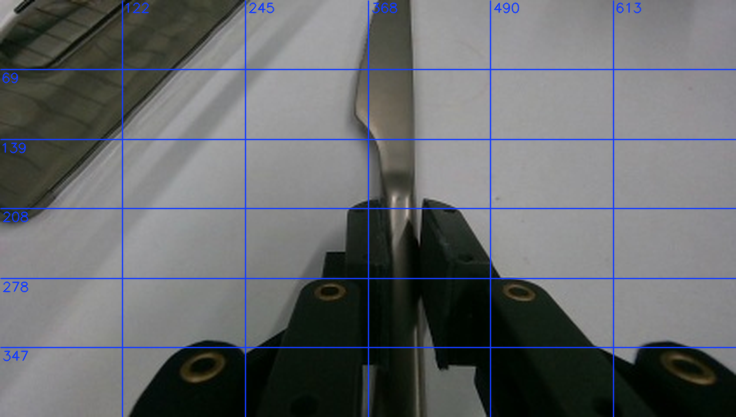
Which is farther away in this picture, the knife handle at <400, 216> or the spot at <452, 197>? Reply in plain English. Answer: Of the knife handle at <400, 216> and the spot at <452, 197>, the one sitting further away is the spot at <452, 197>.
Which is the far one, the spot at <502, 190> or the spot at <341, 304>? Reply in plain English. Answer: Seen from the camera, of the spot at <502, 190> and the spot at <341, 304> the further one is the spot at <502, 190>.
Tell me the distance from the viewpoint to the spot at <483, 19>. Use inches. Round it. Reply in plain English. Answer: The distance between the lens and the spot at <483, 19> is 6 inches.
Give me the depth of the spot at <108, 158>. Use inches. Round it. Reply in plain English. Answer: The depth of the spot at <108, 158> is 5 inches.
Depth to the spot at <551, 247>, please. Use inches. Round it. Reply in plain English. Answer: Relative to the camera, the spot at <551, 247> sits at a depth of 5 inches.
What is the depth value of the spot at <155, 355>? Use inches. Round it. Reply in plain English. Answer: The camera is separated from the spot at <155, 355> by 4 inches.
